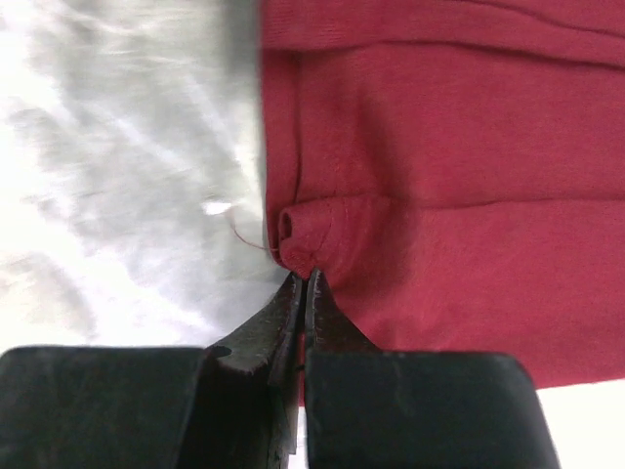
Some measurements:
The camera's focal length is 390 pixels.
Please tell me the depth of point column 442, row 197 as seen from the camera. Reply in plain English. That's 14.3 centimetres.
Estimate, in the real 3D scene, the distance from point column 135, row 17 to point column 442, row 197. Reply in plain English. Looks like 11.5 centimetres.
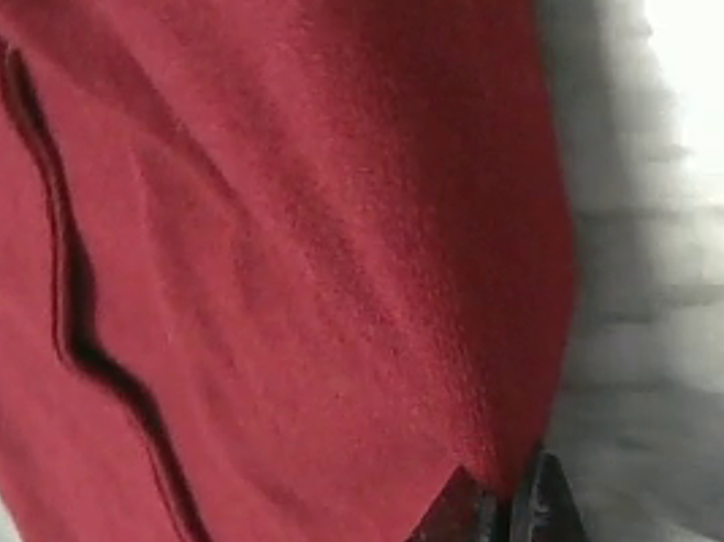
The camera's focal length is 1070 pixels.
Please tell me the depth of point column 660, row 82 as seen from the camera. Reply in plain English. That's 10.7 centimetres.
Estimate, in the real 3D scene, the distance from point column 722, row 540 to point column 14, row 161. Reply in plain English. Looks like 15.0 centimetres.
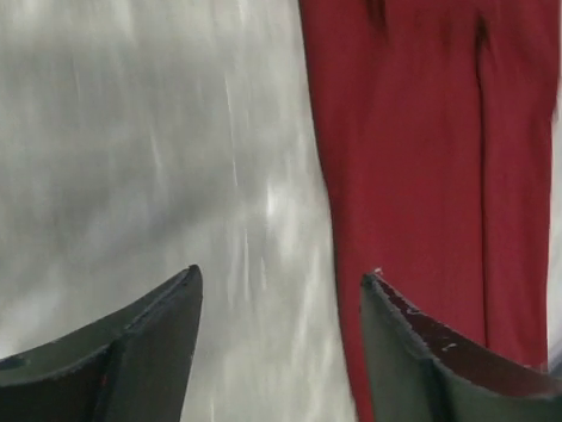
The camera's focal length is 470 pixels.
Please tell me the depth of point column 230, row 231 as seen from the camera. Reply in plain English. That's 22.1 centimetres.
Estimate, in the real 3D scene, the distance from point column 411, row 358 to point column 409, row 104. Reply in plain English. Looks like 22.0 centimetres.
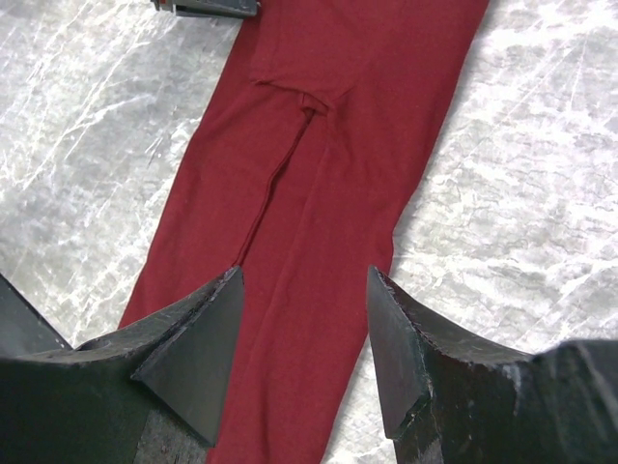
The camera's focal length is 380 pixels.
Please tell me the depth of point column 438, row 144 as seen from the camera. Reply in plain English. That's 31.3 centimetres.
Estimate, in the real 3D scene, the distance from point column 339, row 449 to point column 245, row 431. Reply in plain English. Looks like 8.7 centimetres.
